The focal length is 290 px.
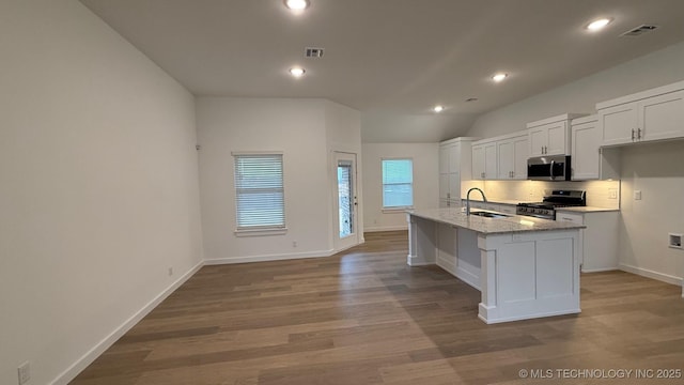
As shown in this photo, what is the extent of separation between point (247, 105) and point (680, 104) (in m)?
5.73

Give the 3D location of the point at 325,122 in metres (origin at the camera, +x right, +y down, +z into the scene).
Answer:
(-0.31, -1.30, 5.45)

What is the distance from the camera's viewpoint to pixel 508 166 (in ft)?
19.8

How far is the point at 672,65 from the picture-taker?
360 cm

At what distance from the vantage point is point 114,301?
274 centimetres

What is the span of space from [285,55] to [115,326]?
3.31 metres

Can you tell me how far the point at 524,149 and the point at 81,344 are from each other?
6731 millimetres

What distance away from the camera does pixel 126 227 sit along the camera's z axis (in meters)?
2.95

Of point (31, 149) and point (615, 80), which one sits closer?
point (31, 149)

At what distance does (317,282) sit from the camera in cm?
413

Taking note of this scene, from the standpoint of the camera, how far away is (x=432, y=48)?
3426 mm

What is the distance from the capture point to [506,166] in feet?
20.0

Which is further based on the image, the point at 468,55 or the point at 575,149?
the point at 575,149

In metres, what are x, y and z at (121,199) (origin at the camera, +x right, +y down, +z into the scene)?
(-2.16, 0.07, 2.88)

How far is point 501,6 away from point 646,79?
9.43 feet

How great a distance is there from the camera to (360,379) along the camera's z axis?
6.92 ft

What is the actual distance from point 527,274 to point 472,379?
1.33 meters

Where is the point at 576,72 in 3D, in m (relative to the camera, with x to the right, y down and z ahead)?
(3.49, -1.79, 4.38)

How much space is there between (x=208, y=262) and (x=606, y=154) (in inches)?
253

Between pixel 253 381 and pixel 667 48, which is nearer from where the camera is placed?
pixel 253 381

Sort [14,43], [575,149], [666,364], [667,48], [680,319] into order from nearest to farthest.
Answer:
1. [14,43]
2. [666,364]
3. [680,319]
4. [667,48]
5. [575,149]

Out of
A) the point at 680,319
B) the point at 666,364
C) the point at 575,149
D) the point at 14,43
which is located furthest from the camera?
the point at 575,149

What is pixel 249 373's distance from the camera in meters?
2.21
